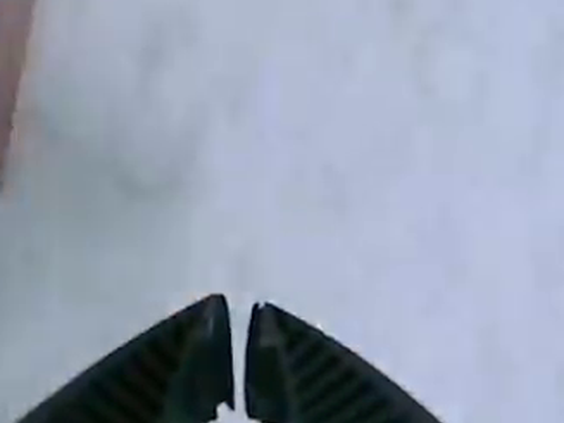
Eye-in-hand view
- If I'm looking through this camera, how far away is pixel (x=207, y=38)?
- 18 centimeters.
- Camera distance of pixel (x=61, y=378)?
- 18 centimeters.
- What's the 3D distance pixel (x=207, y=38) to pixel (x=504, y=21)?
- 7 centimeters.
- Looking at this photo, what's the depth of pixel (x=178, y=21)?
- 18 centimeters.
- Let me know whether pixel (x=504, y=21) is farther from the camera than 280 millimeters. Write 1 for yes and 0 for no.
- 0
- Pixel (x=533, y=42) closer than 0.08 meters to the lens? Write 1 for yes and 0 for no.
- 0
